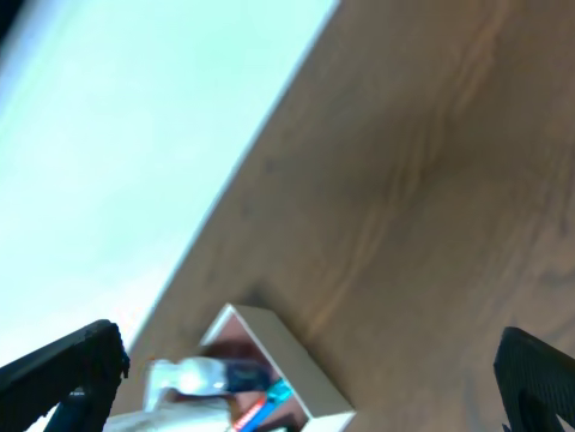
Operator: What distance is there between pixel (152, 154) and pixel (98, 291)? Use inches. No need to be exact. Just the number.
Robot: 10
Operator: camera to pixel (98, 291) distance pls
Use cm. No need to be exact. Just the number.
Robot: 70
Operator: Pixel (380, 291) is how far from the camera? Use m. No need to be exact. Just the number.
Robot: 0.49
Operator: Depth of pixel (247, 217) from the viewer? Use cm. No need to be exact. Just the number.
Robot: 69
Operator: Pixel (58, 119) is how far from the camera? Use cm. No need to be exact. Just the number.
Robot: 54
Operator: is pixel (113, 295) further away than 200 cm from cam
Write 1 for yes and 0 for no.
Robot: 0
